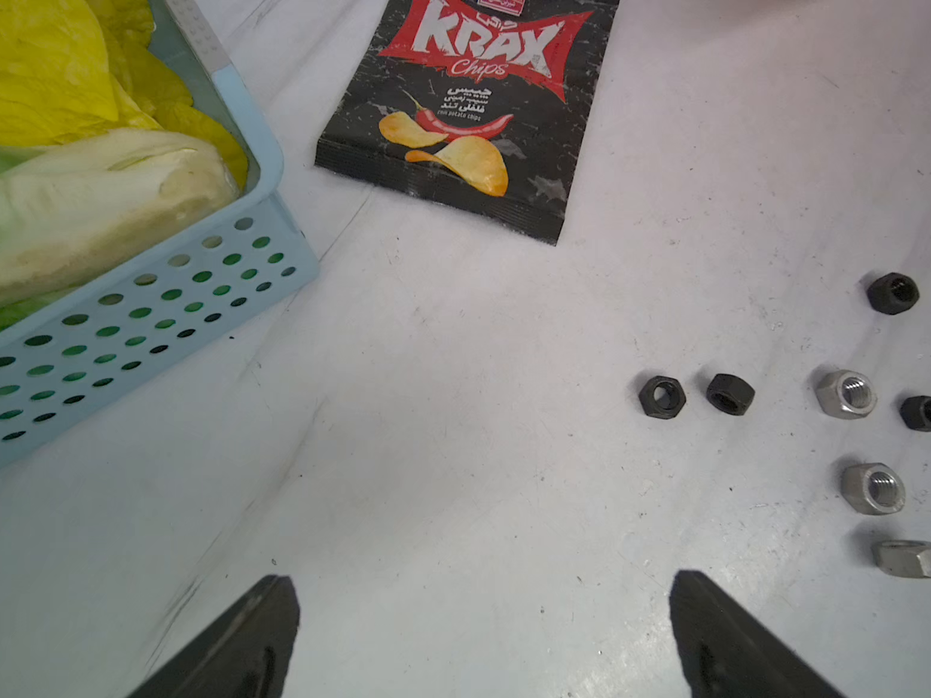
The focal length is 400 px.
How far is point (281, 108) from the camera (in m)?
0.266
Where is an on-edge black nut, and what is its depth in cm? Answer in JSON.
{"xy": [728, 392], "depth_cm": 21.5}
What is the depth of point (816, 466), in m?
0.226
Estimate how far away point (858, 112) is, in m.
0.279
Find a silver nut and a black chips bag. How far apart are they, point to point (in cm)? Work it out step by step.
Silver nut: at (872, 487), depth ≈ 22.1 cm
Black chips bag: at (457, 123), depth ≈ 25.3 cm
Offset across the image ≈ 30.6 cm
Depth offset = 25.3 - 22.1 = 3.2 cm
Total distance = sqrt(offset across the image^2 + depth offset^2) = sqrt(30.6^2 + 3.2^2) = 30.8 cm
